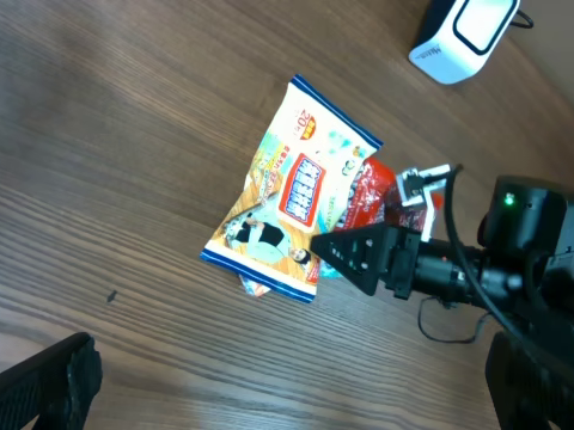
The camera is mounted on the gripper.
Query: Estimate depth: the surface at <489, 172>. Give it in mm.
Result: Approx. 610 mm.
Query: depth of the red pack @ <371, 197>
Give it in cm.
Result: Approx. 48.1 cm.
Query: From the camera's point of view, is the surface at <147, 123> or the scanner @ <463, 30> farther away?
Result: The scanner @ <463, 30>.
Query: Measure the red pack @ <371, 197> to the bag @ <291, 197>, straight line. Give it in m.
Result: Approx. 0.118 m.
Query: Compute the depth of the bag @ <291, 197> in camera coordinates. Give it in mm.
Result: Approx. 420 mm.
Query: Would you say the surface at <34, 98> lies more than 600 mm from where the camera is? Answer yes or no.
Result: No.
